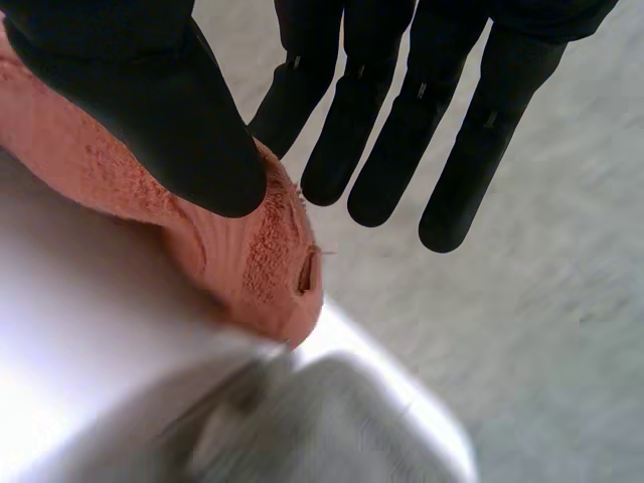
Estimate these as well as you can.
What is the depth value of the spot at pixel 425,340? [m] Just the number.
0.56
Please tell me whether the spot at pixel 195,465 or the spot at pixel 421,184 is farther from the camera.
spot at pixel 421,184
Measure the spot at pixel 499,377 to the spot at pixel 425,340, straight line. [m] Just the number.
0.12
